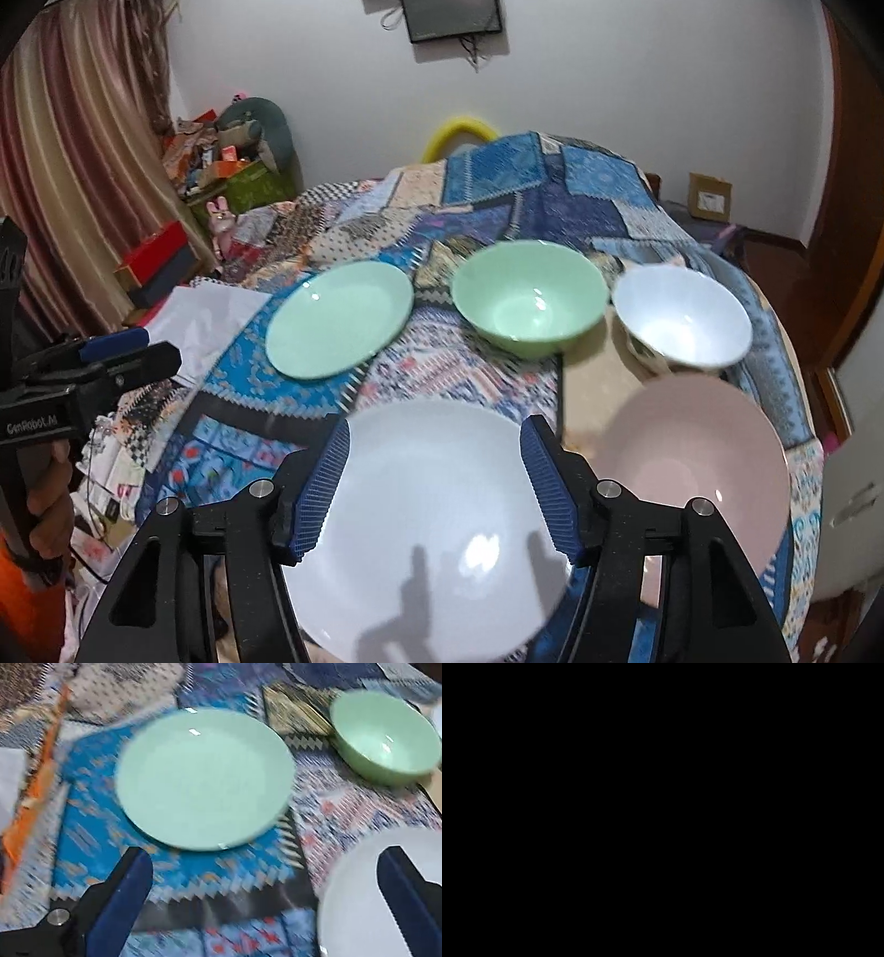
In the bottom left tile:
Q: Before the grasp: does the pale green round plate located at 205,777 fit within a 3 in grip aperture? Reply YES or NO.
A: NO
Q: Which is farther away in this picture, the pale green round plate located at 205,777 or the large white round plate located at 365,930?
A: the pale green round plate
